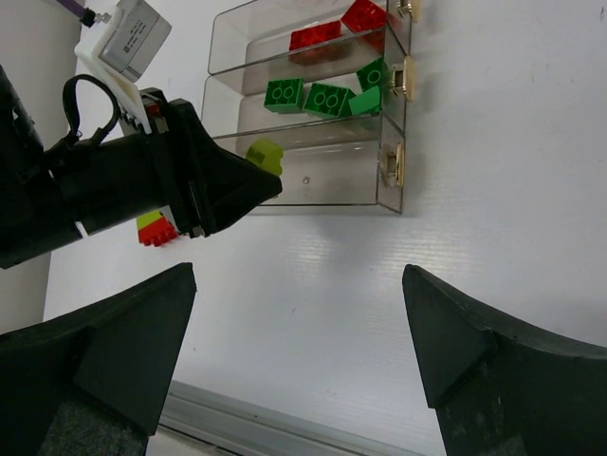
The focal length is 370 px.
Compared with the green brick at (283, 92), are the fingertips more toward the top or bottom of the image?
bottom

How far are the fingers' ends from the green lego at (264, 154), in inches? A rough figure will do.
7

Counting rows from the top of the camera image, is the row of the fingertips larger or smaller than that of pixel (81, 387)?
smaller

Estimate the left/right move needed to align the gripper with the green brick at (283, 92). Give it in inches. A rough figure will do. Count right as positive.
-1

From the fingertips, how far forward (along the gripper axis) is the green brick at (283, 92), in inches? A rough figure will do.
12

